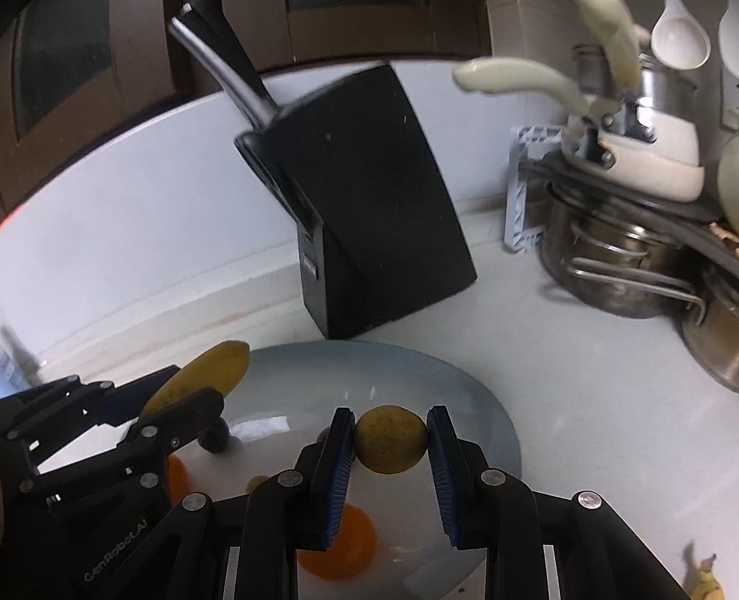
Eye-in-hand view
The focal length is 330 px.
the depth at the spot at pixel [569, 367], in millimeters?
It's about 236 mm away.

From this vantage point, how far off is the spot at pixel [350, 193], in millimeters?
About 230 mm.

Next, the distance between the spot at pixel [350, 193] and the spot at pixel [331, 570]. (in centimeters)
~24.0 cm

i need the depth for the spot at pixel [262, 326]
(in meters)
About 0.344 m from the camera.

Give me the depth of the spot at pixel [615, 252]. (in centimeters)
That's 24.3 cm.

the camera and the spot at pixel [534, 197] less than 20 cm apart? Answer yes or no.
No.

